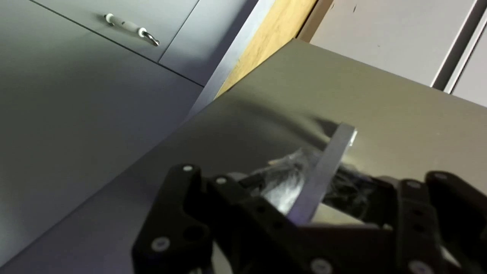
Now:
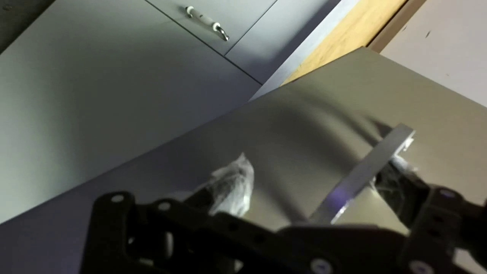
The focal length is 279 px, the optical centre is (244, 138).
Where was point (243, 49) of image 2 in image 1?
[176, 52]
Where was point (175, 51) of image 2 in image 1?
[102, 65]
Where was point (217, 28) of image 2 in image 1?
[144, 33]
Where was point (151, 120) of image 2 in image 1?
[89, 146]
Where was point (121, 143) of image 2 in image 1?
[60, 178]
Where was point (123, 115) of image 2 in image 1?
[55, 146]
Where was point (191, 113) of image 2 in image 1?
[133, 130]
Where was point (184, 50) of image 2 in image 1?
[112, 63]
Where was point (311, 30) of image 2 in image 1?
[242, 21]
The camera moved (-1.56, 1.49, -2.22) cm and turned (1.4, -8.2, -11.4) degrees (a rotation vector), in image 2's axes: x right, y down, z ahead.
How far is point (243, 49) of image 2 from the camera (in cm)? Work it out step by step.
In image 1: (176, 52)
Lens distortion: small
Without the rotation = (176, 52) rotated by (-1.4, 8.2, 11.4) degrees = (234, 53)
Disparity in x = 234 - 243 = -9 px, too small to triangulate
Depth by eye ≈ 55.4 cm
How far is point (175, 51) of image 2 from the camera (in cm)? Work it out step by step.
In image 1: (102, 65)
Lens distortion: small
Without the rotation = (102, 65) rotated by (-1.4, 8.2, 11.4) degrees = (165, 55)
Disparity in x = 165 - 175 = -10 px
Pixels from centre = 165 - 244 = -79 px
Depth = (focal length × move right - pixels from centre × move ahead) / disparity = (279 × (-1.56) - (-79) × (-2.22)) / (-10) = (-435.24 - 175.38) / (-10) = -610.62 / (-10) = 61.1 cm
